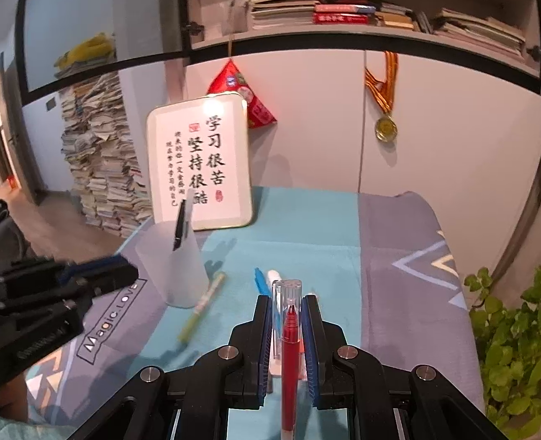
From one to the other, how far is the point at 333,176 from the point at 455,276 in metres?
0.458

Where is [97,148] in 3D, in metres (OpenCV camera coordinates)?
(-0.896, -0.379, 1.081)

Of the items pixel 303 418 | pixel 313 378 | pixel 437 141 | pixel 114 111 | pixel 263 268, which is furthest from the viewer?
pixel 114 111

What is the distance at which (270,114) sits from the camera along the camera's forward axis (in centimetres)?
65.6

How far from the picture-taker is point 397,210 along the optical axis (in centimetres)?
46.0

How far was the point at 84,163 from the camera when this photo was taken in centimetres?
120.3

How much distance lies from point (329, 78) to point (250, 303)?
0.542 m

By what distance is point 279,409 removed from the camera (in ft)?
0.651

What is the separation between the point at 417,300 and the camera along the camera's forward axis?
0.285 m

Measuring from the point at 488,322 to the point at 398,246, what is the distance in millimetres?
332

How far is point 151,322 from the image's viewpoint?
0.972 feet

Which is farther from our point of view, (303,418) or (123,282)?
(303,418)

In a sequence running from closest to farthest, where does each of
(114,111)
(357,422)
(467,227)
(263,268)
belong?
1. (357,422)
2. (263,268)
3. (467,227)
4. (114,111)

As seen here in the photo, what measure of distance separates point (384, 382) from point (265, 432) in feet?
0.643

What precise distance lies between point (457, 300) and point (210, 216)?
41.9 centimetres

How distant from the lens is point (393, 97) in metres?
0.519

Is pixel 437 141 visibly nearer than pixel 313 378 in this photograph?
No

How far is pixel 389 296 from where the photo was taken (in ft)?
0.981

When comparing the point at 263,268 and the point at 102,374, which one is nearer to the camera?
the point at 102,374

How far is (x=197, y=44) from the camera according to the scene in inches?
24.68

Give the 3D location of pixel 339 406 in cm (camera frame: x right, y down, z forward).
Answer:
(2.1, 5.8, 6.3)

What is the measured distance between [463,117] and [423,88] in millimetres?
125

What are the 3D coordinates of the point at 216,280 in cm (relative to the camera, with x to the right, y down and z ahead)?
(-7.8, 8.6, 35.5)
